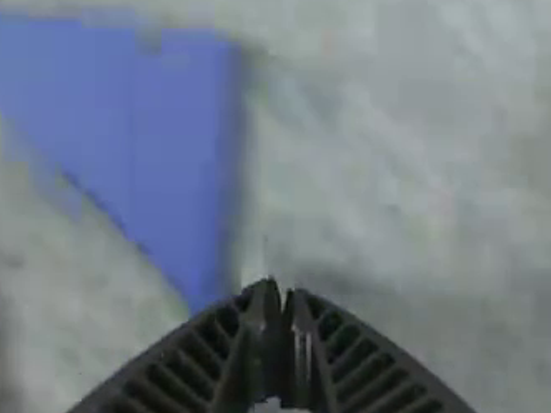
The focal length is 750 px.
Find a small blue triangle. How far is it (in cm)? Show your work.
Location: (130, 112)
Opposite edges: (57, 170), (195, 30)
Size in pixels = √((195 - 57)² + (170 - 30)²) = 197 px
Actual size ≈ 3.4 cm
Distance = focal length × actual size / size in pixels = 750 × 3.4 / 197 = 12.9 cm
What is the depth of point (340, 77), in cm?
13.9
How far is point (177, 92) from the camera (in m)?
0.133
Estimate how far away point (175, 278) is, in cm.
13.2
